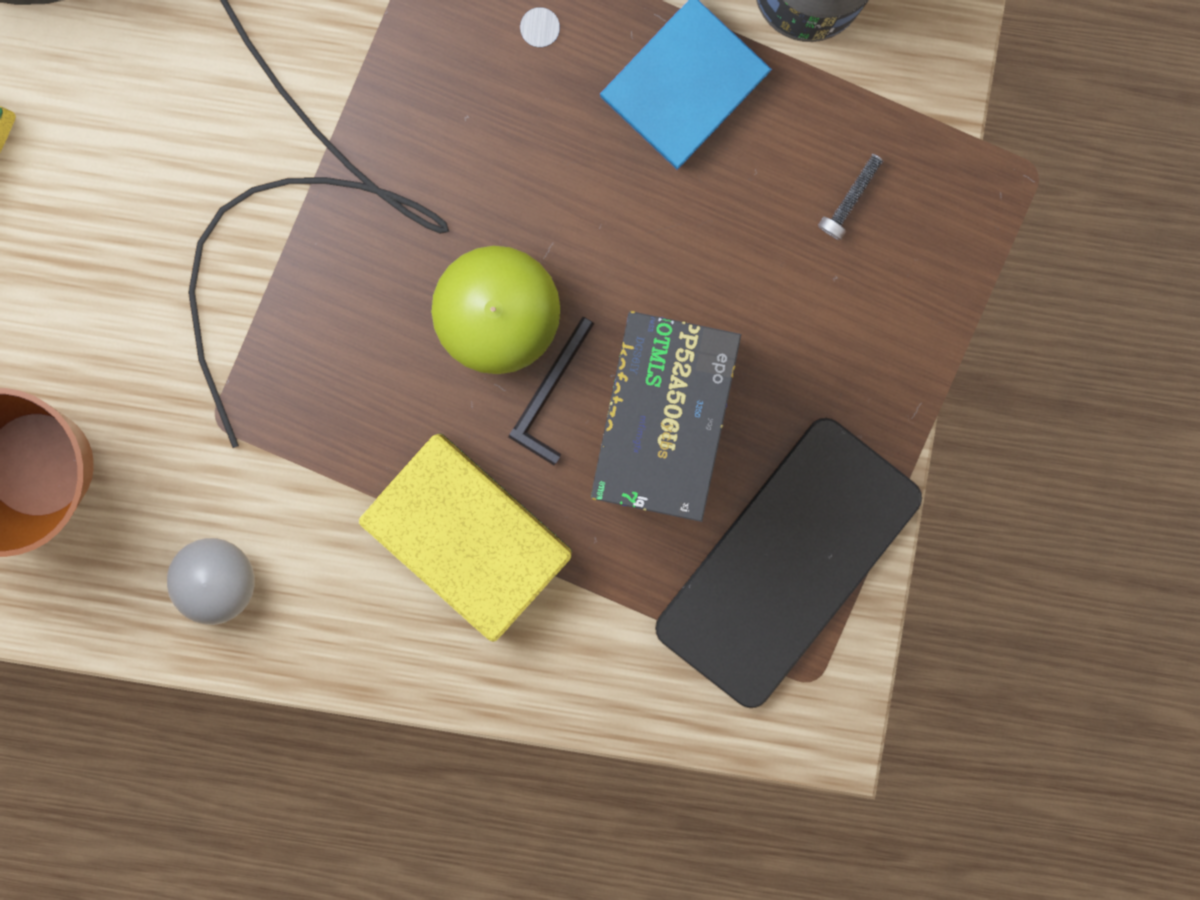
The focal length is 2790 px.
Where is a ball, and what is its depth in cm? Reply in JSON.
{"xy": [210, 581], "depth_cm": 152.7}
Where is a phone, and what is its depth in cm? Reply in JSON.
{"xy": [788, 563], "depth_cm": 156.5}
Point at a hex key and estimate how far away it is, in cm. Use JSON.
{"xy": [545, 393], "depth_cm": 156.3}
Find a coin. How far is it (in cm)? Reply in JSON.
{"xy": [540, 27], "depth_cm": 156.1}
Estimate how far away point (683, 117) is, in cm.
154.4
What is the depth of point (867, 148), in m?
1.564
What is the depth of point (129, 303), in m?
1.570
